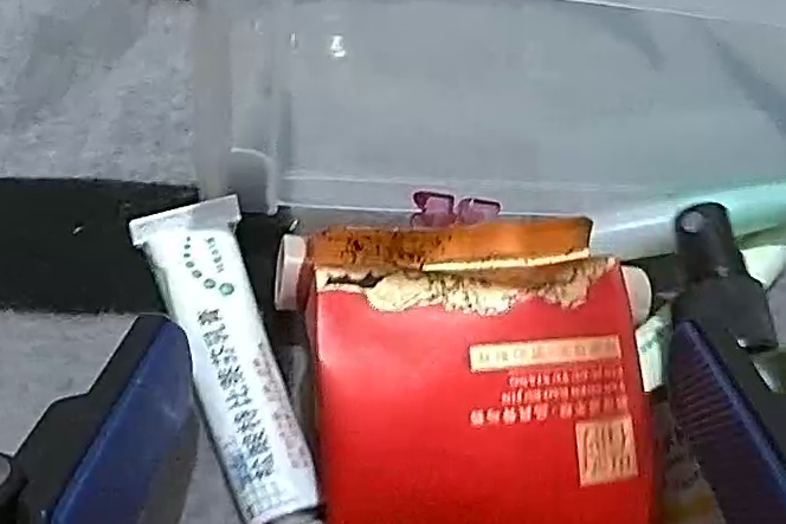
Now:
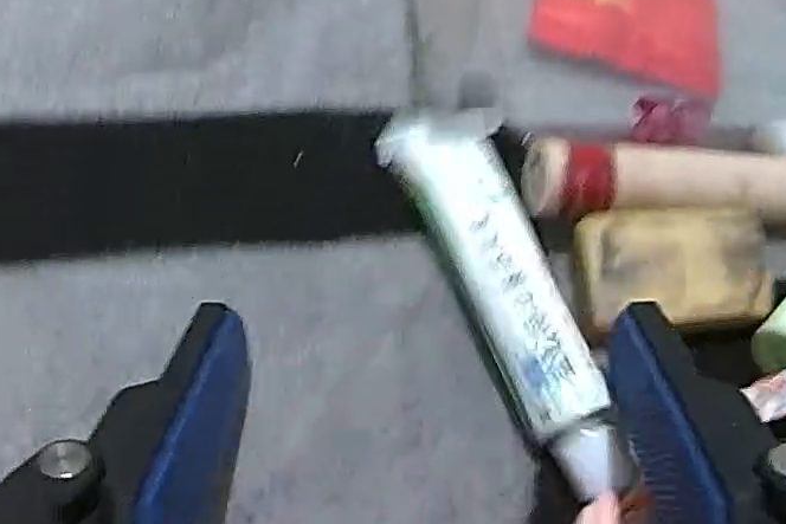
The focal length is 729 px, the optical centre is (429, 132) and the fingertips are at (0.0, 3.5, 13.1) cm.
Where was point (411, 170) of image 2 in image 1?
[157, 255]
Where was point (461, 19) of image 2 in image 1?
[217, 104]
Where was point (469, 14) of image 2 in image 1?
[223, 101]
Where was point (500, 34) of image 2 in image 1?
[265, 120]
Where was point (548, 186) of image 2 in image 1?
[284, 283]
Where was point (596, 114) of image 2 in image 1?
[380, 201]
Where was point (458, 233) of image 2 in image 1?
[188, 323]
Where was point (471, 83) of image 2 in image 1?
[238, 166]
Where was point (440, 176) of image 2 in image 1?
[178, 265]
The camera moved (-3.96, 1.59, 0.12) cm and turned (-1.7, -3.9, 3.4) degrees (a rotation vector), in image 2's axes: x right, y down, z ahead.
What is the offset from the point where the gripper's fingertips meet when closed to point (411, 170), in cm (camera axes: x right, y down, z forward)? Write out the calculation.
In image 1: (157, 255)
Lens distortion: noticeable, but triangulation still works here
Corrected for the turn = (157, 255) rotated by (1.7, 3.9, -3.4) degrees = (220, 244)
Shift in x = 220 − 411 = -191 px
Pixels from centre = 220 − 429 = -209 px
Depth = (focal length × move right − pixels from centre × move ahead) ÷ shift = (729 × (-3.96) − (-209) × 0.12) ÷ (-191) = (-2886.84 − (-25.08)) ÷ (-191) = -2861.76 ÷ (-191) = 15.0 cm
Right of the camera = (x − centre x) × depth ÷ focal length = (411 − 429) × 15.0 ÷ 729 = -0.4 cm
Down from the camera = (y − centre y) × depth ÷ focal length = (170 − 132) × 15.0 ÷ 729 = 0.8 cm
Offset = (right, down, depth) − fingertips = (-0.4, 0.8, 15.0) − (0.0, 3.5, 13.1) = (-0.4, -2.7, 1.9) cm
Between the fingers? no
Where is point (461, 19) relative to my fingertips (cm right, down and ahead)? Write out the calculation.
In image 1: (217, 104)
Lens distortion: small
Corrected for the turn = (217, 104) rotated by (1.7, 3.9, -3.4) degrees = (268, 94)
Shift in x = 268 − 461 = -193 px
Pixels from centre = 268 − 429 = -161 px
Depth = (focal length × move right − pixels from centre × move ahead) ÷ shift = (729 × (-3.96) − (-161) × 0.12) ÷ (-193) = (-2886.84 − (-19.32)) ÷ (-193) = -2867.52 ÷ (-193) = 14.9 cm
Right of the camera = (x − centre x) × depth ÷ focal length = (461 − 429) × 14.9 ÷ 729 = 0.7 cm
Down from the camera = (y − centre y) × depth ÷ focal length = (19 − 132) × 14.9 ÷ 729 = -2.3 cm
Offset = (right, down, depth) − fingertips = (0.7, -2.3, 14.9) − (0.0, 3.5, 13.1) = (0.7, -5.8, 1.8) cm
Between the fingers? no
